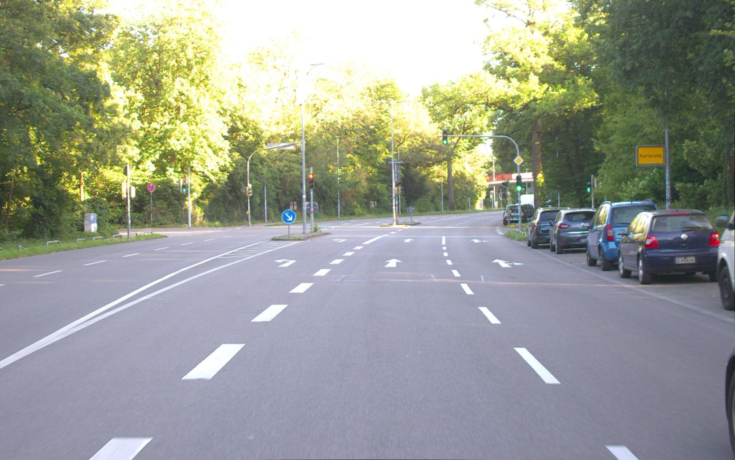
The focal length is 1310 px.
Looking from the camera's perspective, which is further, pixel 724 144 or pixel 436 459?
pixel 724 144

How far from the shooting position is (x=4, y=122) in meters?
53.0

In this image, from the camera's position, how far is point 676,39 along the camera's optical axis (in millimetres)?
40824

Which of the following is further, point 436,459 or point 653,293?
point 653,293

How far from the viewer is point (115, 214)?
7134 cm

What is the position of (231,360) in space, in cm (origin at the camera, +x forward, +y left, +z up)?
(1320, 135, -135)

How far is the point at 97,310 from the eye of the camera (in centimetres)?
1912

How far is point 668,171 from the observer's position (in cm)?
5428

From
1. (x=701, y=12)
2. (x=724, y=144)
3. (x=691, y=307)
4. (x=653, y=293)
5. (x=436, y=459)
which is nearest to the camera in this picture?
(x=436, y=459)

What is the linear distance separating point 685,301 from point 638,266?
6.89 meters

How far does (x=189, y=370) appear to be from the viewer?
12385 millimetres

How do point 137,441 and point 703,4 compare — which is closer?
point 137,441

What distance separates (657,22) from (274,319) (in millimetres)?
25724

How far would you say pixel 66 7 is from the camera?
4997 centimetres

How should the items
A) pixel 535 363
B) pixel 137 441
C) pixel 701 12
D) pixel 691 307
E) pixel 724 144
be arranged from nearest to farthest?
pixel 137 441
pixel 535 363
pixel 691 307
pixel 701 12
pixel 724 144

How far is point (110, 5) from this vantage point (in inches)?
2156

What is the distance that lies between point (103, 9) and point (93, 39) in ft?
4.97

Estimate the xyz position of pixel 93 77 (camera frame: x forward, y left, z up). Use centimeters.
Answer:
(5150, 1066, 577)

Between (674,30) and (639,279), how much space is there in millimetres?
15265

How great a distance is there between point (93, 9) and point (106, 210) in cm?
1856

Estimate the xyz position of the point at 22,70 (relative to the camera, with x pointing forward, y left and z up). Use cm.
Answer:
(4554, 1191, 534)

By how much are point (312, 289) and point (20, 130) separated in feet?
81.9

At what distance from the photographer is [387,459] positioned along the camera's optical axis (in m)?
8.10
